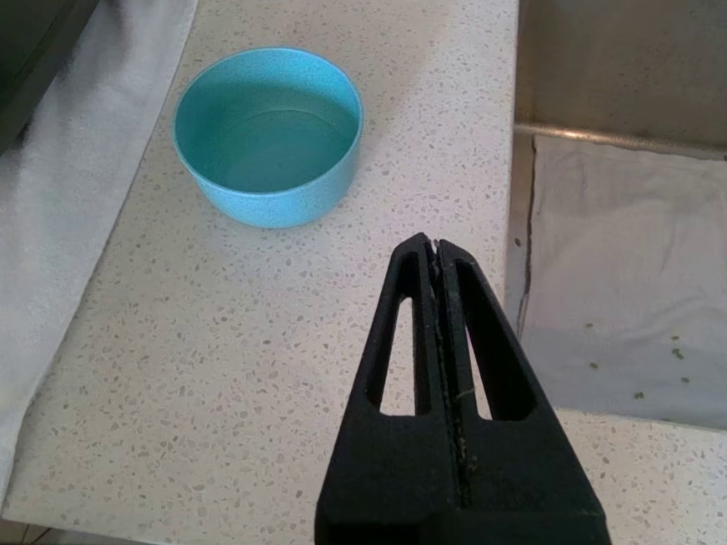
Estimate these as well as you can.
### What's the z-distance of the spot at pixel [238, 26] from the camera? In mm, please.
Roughly 420 millimeters.

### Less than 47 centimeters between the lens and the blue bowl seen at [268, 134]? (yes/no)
Yes

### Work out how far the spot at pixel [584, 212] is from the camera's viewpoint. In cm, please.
56.4 centimeters.

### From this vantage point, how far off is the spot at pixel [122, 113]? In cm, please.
Estimated at 37.8 centimeters.

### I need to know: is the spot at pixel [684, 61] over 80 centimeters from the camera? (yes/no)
No

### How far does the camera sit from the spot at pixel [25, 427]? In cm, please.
Looks like 29.8 centimeters.

